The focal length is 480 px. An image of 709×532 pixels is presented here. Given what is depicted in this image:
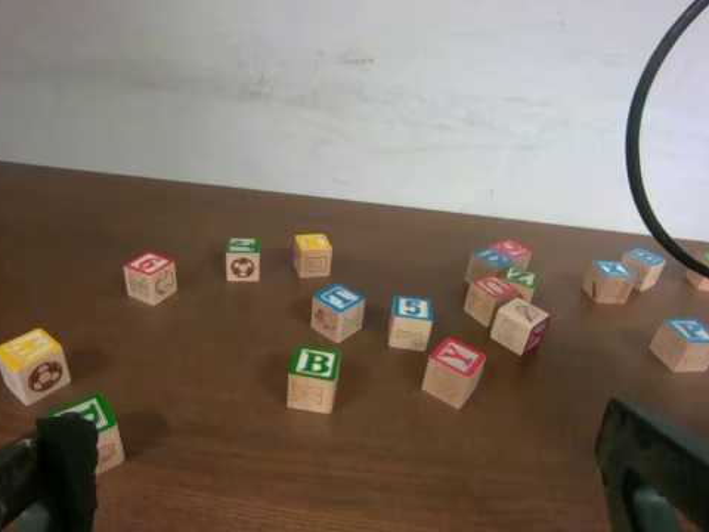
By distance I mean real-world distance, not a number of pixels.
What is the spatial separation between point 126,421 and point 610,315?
1.375 ft

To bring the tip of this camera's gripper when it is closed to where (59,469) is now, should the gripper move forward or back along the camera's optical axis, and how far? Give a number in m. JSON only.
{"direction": "back", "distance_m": 0.017}

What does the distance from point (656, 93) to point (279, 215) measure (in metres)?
0.443

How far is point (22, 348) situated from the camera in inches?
11.66

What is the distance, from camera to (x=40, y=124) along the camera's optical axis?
607 mm

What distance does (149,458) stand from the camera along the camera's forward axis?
0.274 meters

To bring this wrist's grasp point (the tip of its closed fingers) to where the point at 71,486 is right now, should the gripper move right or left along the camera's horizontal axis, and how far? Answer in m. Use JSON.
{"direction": "left", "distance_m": 0.044}

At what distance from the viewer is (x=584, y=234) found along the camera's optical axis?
2.011 feet

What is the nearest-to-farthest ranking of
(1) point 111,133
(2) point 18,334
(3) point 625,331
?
(2) point 18,334 → (3) point 625,331 → (1) point 111,133

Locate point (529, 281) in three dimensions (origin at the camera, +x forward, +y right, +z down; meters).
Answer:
(0.434, 0.155, 0.014)

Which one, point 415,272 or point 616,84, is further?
point 616,84

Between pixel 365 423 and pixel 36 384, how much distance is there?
21.3cm

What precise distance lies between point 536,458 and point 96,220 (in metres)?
0.481

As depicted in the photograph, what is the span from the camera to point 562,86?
544 millimetres

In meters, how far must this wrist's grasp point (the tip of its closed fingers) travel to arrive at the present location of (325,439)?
0.219

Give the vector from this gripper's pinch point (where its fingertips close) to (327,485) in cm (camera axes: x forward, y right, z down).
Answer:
(17.8, -1.1, 9.2)

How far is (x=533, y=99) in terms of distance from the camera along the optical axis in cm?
55.3

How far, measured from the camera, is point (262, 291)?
431 millimetres

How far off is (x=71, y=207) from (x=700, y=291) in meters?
0.694

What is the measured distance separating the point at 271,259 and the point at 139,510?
27.3 centimetres

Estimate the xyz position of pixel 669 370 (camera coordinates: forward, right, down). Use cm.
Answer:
(39.7, 25.5, 8.4)

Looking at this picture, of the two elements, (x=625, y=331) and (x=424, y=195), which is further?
(x=424, y=195)

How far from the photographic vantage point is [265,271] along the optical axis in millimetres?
461

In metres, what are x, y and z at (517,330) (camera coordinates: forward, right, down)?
(0.383, 0.128, 0.051)

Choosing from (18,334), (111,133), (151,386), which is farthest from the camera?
(111,133)

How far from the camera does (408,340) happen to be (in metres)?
0.379
